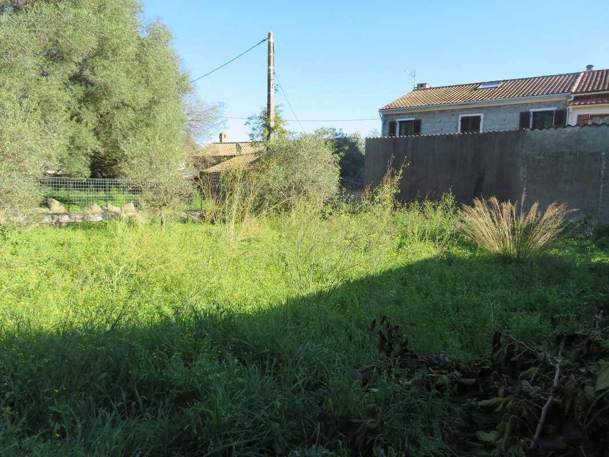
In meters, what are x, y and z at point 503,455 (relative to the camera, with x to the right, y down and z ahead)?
(0.87, 0.99, 1.81)

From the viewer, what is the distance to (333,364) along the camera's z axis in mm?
2738

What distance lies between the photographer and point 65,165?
1341cm

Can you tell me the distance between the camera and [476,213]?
7.59m

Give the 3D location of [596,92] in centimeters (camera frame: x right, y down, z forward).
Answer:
(1156, -539, 1634)

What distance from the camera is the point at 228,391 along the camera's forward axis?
2264 millimetres

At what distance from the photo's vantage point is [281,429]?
6.81 feet

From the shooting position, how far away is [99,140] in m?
14.7

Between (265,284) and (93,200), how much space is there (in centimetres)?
895

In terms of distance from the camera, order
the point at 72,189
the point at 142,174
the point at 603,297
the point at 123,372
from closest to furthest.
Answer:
the point at 123,372 → the point at 603,297 → the point at 142,174 → the point at 72,189

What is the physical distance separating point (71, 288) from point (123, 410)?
9.12 feet

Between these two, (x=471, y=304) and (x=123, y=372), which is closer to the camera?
(x=123, y=372)

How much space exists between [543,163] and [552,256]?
5266 millimetres

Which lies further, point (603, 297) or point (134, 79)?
point (134, 79)

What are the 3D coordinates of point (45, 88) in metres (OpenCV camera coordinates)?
(-7.54, -4.07, 12.05)

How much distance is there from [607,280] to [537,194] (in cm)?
592

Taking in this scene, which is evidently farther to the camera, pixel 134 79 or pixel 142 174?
pixel 134 79

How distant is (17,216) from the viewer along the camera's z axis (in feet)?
25.0

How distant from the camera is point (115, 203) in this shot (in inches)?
472

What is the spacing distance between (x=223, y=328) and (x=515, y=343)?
2.05 m

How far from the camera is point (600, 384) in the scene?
1.60 m

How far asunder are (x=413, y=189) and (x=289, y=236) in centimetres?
720

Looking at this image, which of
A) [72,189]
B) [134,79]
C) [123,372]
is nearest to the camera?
[123,372]
